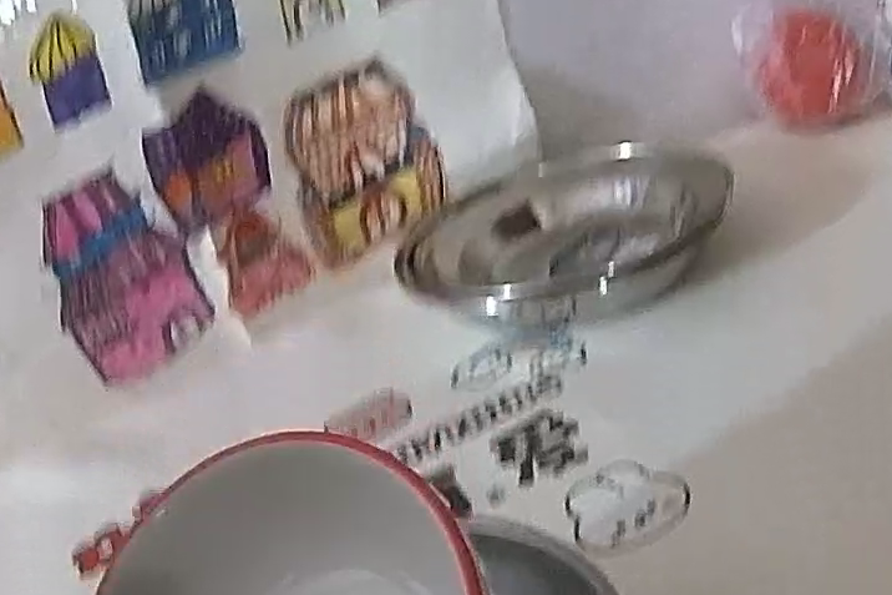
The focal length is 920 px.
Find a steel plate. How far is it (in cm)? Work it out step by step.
Location: (574, 231)
Edges: (417, 300), (733, 185)
Apparent span = sqrt((733 - 417)^2 + (300 - 185)^2) = 336 px
Actual span: about 15.7 cm
Depth = focal length * actual span / apparent span = 920 * 15.7 / 336 = 43.0 cm
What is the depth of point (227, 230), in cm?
47.1
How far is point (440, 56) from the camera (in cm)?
47.7
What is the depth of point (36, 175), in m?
0.421
